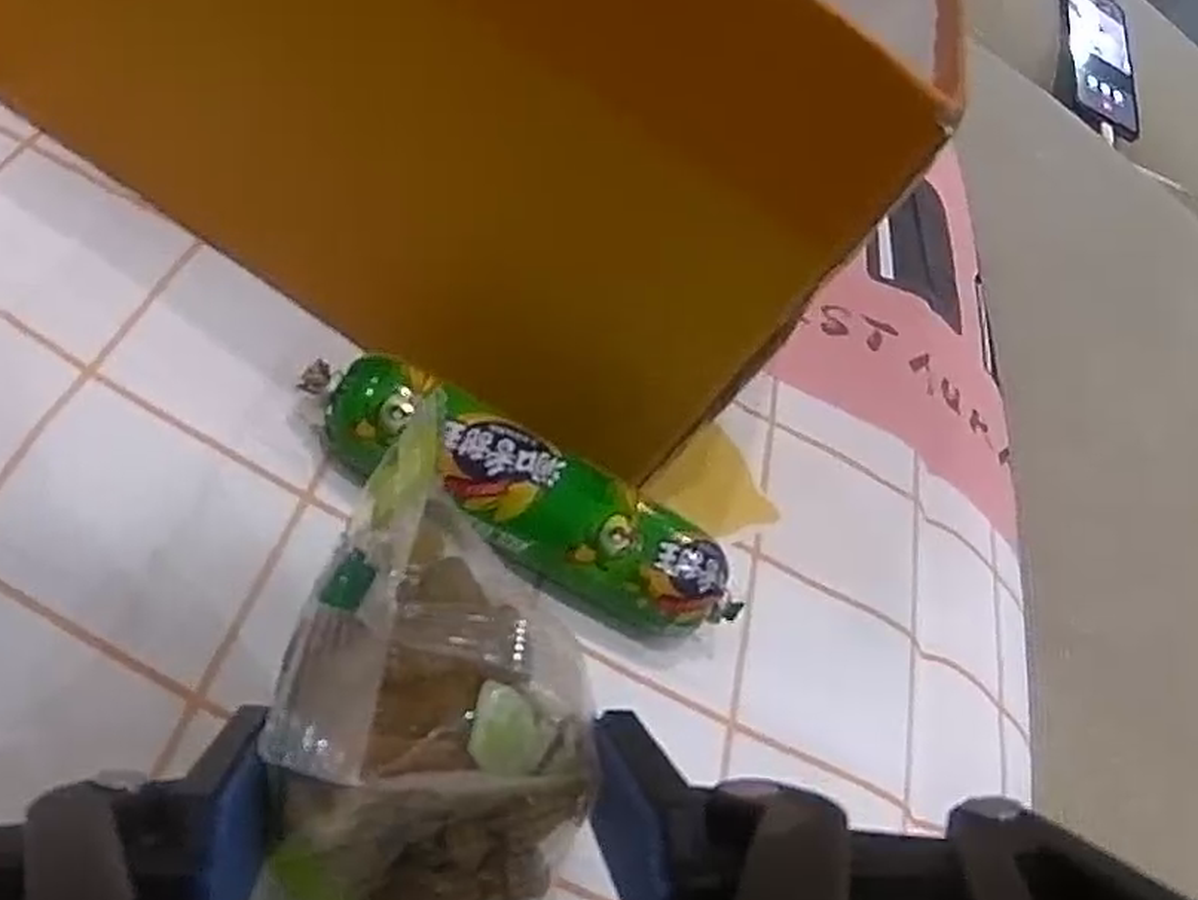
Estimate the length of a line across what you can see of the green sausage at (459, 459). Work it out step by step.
True size ≈ 9.5 cm
Opposite edges: (310, 373), (732, 618)
Apparent size = √((732 - 310)² + (618 - 373)²) = 488 px
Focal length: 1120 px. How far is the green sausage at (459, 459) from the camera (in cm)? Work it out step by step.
Distance = focal length · true size / apparent size = 1120 · 9.5 / 488 = 21.8 cm
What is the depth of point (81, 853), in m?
0.081
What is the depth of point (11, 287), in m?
0.205
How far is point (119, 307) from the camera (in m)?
0.214
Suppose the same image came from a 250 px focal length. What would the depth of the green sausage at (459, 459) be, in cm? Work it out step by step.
Distance = focal length · true size / apparent size = 250 · 9.5 / 488 = 4.9 cm
